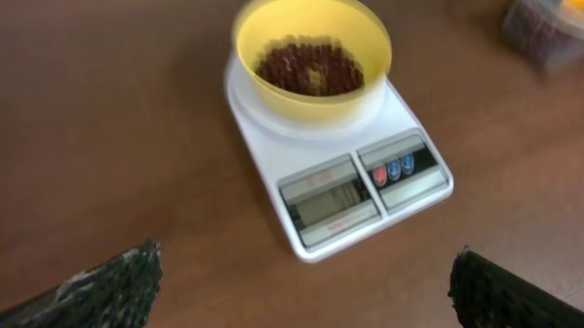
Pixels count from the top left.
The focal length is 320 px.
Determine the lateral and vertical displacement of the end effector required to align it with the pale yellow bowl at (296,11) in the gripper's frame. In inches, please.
0.5 inches to the left / 2.5 inches up

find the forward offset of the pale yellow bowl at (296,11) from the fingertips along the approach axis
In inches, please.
9.2 inches

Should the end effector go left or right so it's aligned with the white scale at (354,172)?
right

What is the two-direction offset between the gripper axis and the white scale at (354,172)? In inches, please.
1.4 inches to the right / 2.2 inches down

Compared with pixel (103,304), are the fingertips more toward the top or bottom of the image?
top

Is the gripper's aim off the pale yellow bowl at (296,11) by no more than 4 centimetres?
nope

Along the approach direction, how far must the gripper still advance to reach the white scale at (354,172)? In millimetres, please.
158 millimetres

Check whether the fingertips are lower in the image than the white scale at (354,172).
yep

